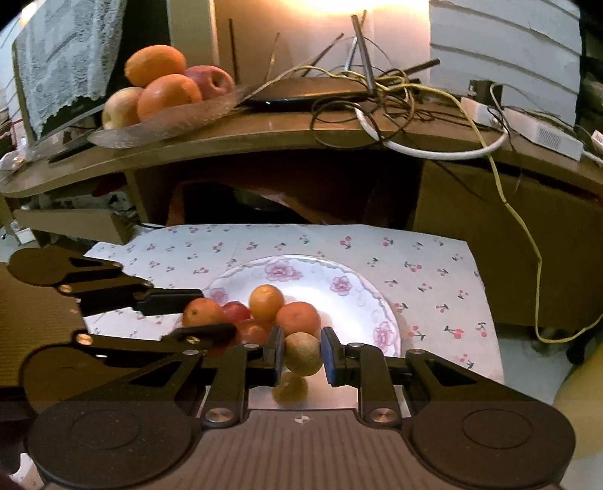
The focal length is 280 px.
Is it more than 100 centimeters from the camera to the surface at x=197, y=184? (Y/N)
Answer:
N
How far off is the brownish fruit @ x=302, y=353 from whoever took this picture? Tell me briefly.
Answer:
About 13.1 centimeters.
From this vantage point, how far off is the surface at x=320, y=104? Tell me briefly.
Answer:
Maybe 32.7 centimeters.
